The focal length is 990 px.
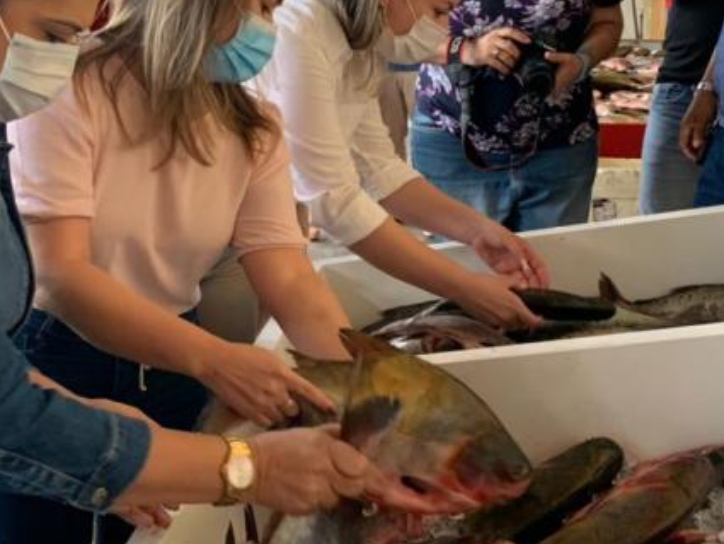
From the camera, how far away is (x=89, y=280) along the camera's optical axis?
151cm

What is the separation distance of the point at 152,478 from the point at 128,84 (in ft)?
2.42

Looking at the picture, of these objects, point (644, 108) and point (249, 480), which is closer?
point (249, 480)

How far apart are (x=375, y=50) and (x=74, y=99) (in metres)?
0.83

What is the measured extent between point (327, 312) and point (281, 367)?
37 centimetres

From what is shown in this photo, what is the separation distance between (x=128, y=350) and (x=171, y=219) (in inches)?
10.0

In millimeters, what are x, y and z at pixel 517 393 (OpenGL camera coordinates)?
(253, -197, -1644)

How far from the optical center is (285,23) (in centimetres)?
206

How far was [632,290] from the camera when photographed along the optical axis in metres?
2.28

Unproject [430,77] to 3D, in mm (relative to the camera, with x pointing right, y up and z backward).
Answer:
(197, 563, -2852)

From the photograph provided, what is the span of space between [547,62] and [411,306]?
91cm

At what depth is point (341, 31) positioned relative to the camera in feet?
6.76

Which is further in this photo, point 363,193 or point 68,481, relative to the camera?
point 363,193

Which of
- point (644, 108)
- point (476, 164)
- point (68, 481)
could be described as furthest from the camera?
point (644, 108)

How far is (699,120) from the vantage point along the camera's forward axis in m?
2.79

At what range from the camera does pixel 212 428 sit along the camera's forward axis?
148cm

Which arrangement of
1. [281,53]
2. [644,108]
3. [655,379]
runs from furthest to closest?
[644,108] → [281,53] → [655,379]

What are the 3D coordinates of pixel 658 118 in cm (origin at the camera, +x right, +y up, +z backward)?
(91, 47, -304)

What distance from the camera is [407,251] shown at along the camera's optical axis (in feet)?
6.71

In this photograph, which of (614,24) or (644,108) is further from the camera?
(644,108)

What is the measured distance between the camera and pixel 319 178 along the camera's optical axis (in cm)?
207

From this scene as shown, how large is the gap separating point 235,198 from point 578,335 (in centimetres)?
71

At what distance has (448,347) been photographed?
190 cm
